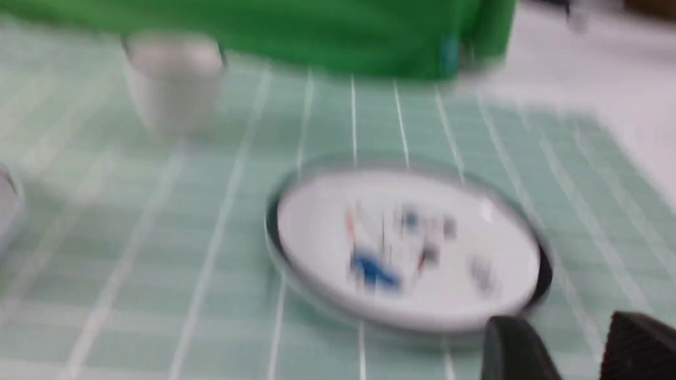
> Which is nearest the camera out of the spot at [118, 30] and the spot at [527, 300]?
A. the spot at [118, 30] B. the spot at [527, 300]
B. the spot at [527, 300]
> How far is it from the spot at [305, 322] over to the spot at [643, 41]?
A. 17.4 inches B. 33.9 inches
B. 33.9 inches
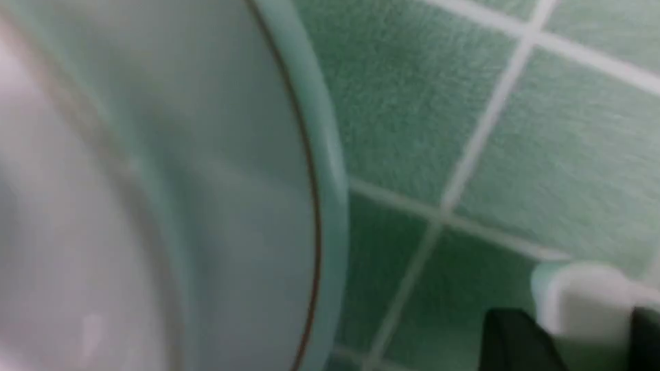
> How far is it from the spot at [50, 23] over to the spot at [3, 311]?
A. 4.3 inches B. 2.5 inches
B. 2.5 inches
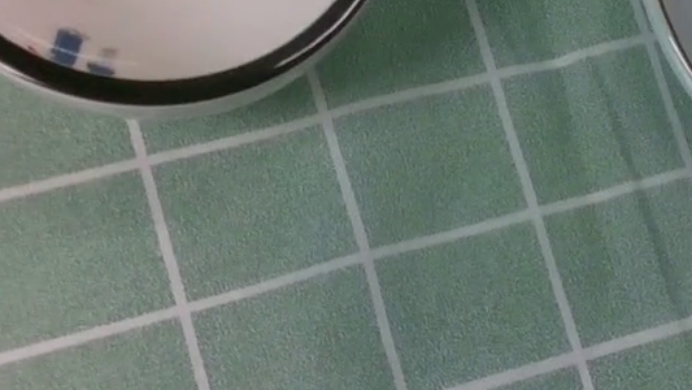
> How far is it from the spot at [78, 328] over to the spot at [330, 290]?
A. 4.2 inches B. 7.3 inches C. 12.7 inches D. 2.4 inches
D. 2.4 inches
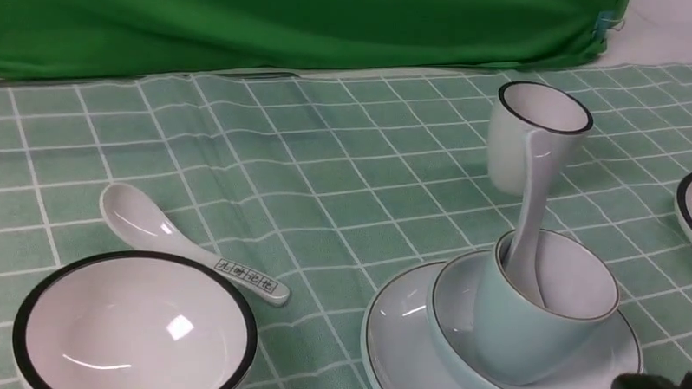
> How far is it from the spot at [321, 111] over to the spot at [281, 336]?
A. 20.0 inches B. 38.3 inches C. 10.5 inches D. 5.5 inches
C. 10.5 inches
